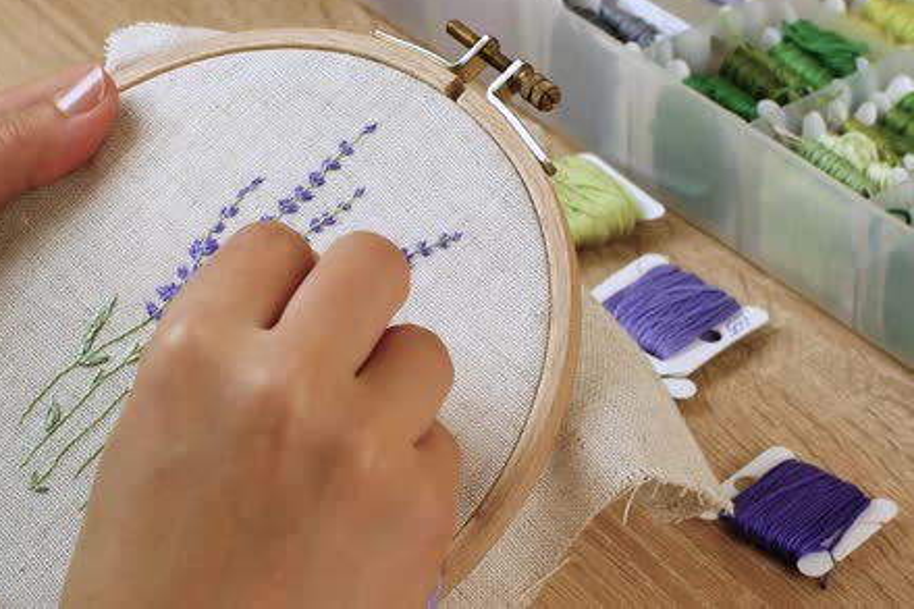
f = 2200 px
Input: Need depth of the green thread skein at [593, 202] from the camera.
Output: Depth: 579 mm.
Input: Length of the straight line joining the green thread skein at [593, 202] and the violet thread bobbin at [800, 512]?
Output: My estimate is 114 mm.
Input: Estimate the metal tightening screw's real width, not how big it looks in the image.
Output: Close to 6 mm.
